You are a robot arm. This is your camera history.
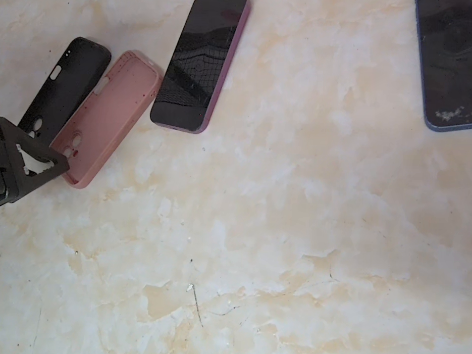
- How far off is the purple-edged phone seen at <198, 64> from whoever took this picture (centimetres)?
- 36.2cm
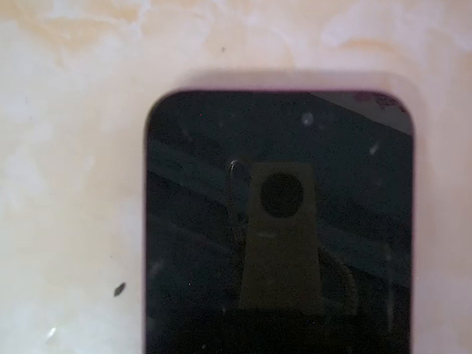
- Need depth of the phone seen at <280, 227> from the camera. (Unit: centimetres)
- 8.6cm
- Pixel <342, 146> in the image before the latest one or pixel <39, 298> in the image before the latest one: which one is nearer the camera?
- pixel <342, 146> in the image before the latest one
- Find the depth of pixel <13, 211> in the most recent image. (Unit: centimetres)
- 10.0cm
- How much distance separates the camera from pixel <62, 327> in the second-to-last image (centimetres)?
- 34.3cm
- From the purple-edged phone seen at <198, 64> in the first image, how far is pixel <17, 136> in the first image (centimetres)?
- 17.7cm
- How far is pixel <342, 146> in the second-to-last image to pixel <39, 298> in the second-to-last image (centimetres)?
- 33.3cm
